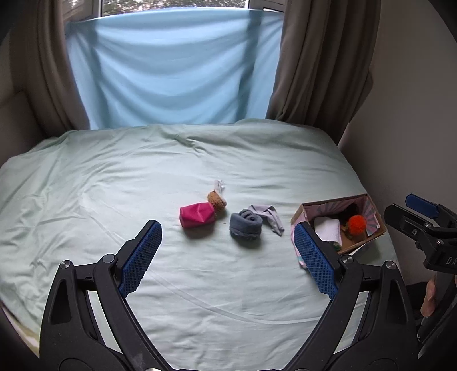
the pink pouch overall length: 9.7 cm.
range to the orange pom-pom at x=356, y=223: 46.3 cm.
